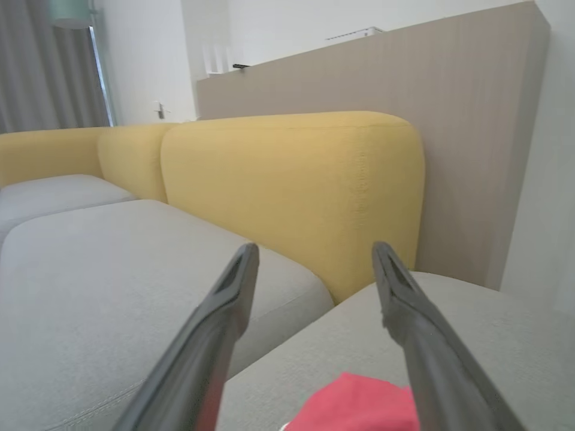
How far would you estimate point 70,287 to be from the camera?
588mm

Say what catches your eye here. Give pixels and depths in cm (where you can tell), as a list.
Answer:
- garment [354, 404]
- yellow backrest [290, 191]: 73.5 cm

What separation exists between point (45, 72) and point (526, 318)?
359.9 centimetres

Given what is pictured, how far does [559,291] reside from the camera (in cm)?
79.3

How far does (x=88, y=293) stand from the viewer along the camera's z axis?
22.14 inches

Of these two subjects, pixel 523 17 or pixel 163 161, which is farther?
pixel 163 161

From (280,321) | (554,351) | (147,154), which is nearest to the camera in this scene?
(554,351)

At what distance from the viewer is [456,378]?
0.060 meters

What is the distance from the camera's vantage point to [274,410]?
29.6 centimetres

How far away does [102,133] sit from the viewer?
2.209m

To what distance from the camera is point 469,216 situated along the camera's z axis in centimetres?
72.2

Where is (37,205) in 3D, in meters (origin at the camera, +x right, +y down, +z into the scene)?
(-1.094, -0.043, 1.343)

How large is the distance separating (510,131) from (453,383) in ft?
2.499

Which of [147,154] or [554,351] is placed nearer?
[554,351]

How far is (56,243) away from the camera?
826 mm

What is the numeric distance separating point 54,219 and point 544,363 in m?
1.361

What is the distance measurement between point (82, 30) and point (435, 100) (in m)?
3.308

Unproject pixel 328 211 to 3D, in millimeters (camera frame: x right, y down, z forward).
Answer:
(92, -8, 650)
